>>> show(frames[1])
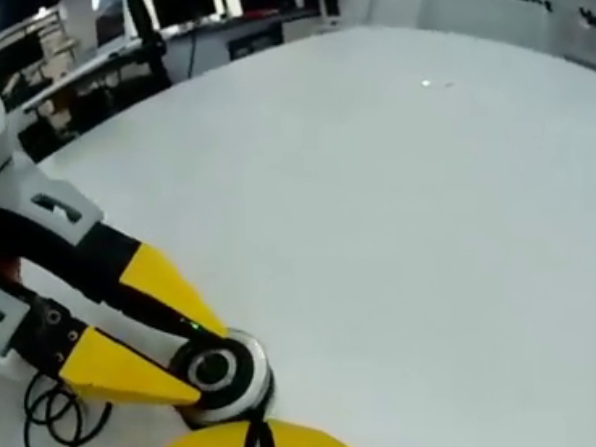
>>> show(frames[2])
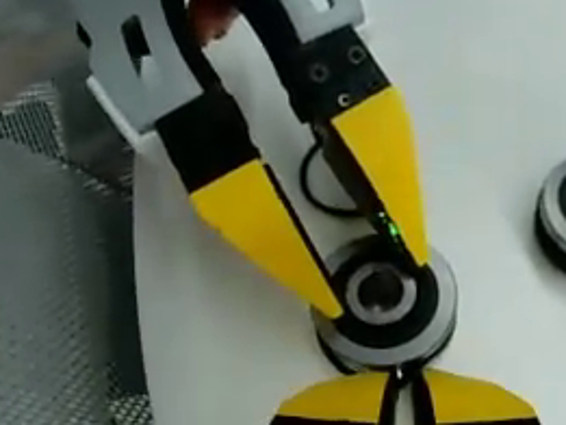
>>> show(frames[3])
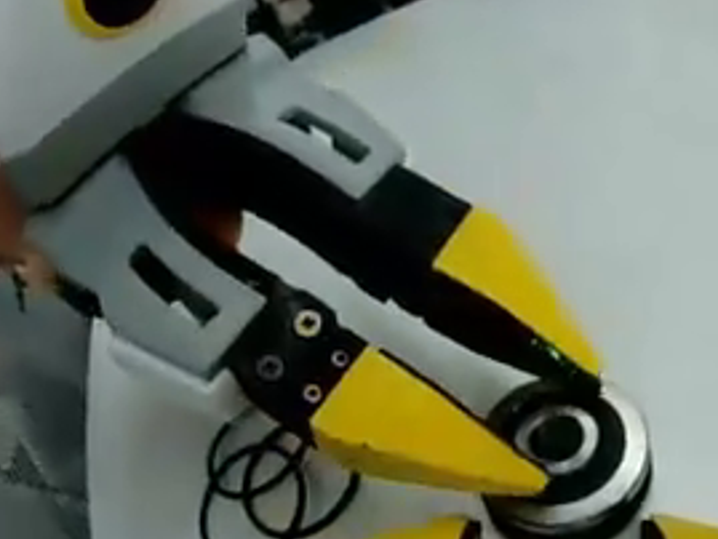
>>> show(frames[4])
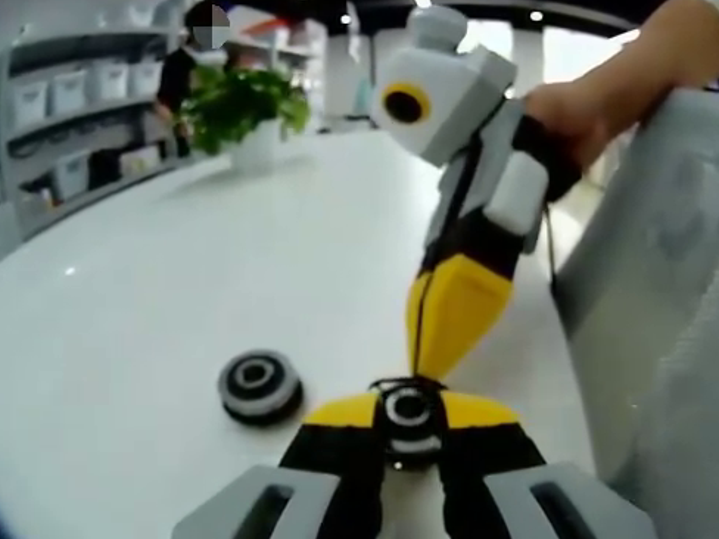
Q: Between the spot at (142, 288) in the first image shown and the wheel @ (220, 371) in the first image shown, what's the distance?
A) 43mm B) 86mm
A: A) 43mm
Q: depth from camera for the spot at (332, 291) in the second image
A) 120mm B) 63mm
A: A) 120mm
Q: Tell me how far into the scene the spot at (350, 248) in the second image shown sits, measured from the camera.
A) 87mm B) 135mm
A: B) 135mm
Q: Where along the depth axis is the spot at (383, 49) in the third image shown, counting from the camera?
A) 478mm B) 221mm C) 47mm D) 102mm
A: A) 478mm
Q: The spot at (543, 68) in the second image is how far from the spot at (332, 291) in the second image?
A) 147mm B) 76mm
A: A) 147mm
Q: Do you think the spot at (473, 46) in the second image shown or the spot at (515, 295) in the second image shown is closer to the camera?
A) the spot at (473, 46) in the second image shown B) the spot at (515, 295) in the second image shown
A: B) the spot at (515, 295) in the second image shown
